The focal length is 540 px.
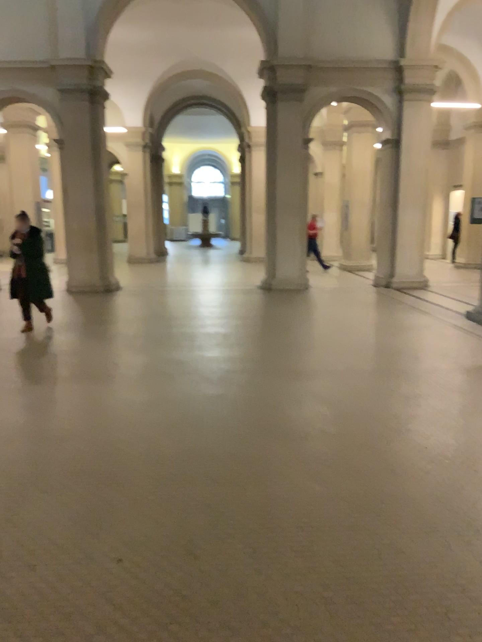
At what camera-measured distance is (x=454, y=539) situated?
2.60 m

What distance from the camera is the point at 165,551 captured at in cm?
249

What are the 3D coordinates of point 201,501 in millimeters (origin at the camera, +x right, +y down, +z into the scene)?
(-213, 1020, 2922)

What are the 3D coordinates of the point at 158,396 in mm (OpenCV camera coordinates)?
(-696, 701, 4578)

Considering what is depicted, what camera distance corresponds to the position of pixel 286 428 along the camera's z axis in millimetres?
3900

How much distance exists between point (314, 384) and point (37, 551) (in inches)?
115

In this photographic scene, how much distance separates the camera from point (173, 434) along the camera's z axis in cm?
381

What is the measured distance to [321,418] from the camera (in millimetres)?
4090

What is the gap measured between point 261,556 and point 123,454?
1353 millimetres

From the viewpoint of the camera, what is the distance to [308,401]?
14.6ft

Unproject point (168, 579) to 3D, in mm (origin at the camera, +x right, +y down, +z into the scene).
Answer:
(-308, 1140, 2309)

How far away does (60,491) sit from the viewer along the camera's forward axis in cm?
303

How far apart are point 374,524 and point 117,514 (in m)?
1.31

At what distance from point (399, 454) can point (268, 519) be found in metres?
1.16

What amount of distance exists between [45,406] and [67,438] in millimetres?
750

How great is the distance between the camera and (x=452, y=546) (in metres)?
2.54

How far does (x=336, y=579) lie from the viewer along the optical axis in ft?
7.56
